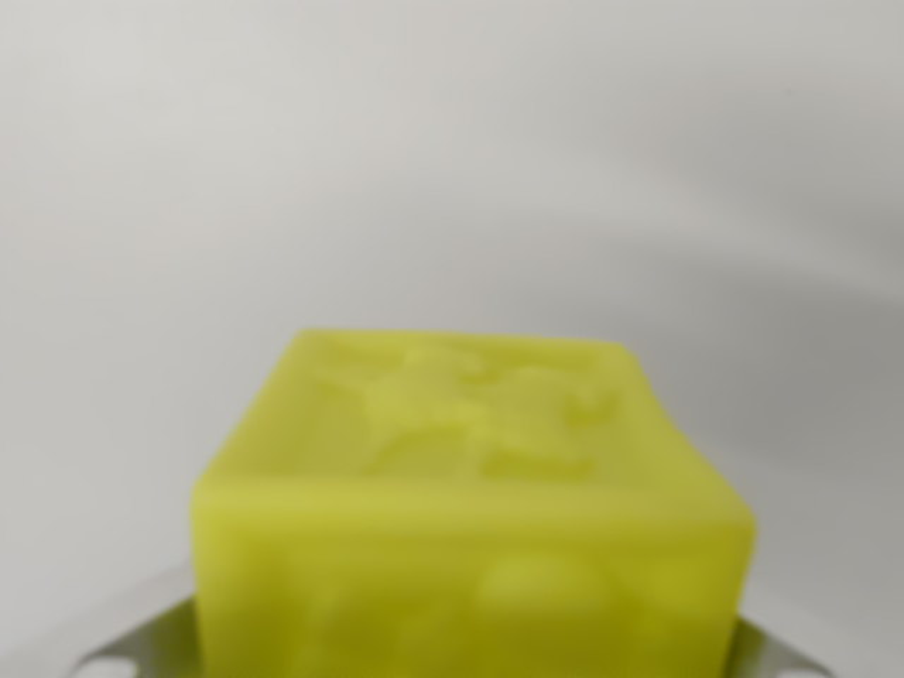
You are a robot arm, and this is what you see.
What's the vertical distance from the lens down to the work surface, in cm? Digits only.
29.6
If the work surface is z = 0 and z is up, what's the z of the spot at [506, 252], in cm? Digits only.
0.0
